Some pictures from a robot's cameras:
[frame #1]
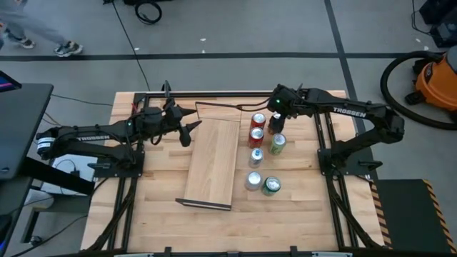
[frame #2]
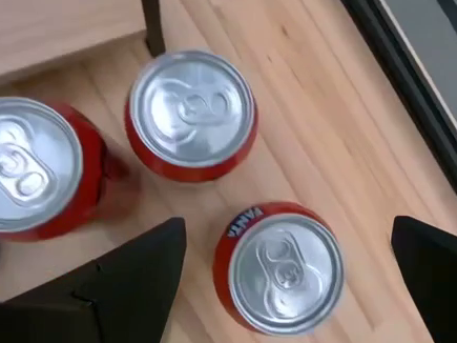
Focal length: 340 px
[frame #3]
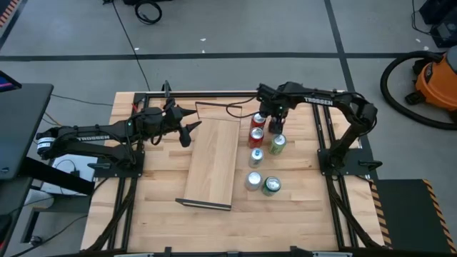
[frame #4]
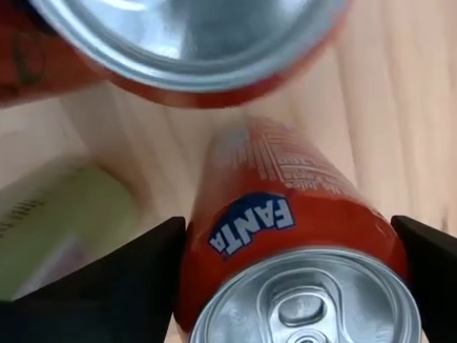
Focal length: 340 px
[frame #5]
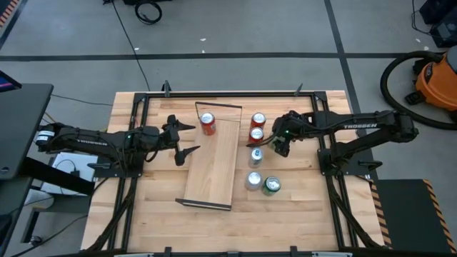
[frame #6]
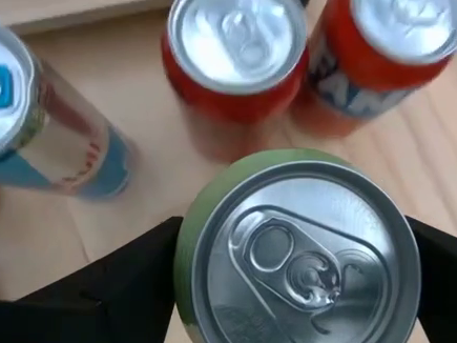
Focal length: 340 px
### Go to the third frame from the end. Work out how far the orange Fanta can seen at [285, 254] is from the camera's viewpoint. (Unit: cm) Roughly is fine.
7

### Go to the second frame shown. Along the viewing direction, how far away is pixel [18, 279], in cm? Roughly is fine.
25

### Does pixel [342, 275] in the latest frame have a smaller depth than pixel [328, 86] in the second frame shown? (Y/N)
Y

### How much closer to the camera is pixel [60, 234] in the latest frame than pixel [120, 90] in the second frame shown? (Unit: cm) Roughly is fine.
4

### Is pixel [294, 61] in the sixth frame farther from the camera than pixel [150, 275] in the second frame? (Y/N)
Y

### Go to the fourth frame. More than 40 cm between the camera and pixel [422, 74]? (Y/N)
N

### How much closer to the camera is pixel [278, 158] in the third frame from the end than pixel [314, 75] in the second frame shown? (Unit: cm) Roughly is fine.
19

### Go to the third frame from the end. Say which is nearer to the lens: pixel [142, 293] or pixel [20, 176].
pixel [142, 293]

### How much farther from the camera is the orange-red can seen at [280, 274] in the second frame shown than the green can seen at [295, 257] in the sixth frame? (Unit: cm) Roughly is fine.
7

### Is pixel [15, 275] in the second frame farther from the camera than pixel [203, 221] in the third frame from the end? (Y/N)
Y

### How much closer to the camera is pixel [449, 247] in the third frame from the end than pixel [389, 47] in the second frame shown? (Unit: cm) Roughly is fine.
21

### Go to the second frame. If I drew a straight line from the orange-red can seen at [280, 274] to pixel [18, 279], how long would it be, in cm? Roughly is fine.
20

